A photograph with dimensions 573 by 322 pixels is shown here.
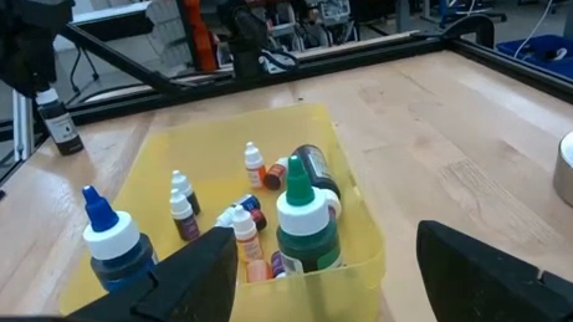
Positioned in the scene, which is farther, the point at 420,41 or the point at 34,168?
the point at 420,41

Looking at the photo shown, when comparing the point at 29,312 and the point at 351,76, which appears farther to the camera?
the point at 351,76

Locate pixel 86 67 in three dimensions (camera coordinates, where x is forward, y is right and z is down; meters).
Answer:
(3.933, -1.949, -0.908)

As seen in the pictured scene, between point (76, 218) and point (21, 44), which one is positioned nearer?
point (76, 218)

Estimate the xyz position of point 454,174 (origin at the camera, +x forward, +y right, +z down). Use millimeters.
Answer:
(381, 160, 13)

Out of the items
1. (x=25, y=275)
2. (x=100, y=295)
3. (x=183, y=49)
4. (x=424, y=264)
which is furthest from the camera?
(x=183, y=49)

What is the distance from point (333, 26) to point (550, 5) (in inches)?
77.38

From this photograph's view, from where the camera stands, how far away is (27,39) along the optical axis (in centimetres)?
50.0

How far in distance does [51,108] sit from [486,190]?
546 mm

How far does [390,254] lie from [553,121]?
0.271 m

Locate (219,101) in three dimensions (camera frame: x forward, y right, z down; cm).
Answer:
(68.7, -11.4, -10.1)

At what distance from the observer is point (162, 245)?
36.0 centimetres

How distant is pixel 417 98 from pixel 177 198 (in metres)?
0.365

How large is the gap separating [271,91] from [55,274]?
0.438 metres

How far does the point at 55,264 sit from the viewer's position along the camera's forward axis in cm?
36.4

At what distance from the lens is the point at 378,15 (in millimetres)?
2161

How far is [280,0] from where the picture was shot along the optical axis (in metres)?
1.960

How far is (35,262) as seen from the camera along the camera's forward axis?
0.371 metres

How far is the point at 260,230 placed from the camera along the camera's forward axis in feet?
1.130

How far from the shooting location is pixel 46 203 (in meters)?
0.471

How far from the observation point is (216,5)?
0.634 meters

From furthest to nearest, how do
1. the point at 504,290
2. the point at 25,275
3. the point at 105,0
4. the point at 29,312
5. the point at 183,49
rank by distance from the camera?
the point at 105,0 > the point at 183,49 > the point at 25,275 > the point at 29,312 > the point at 504,290

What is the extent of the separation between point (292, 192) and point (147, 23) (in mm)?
3712
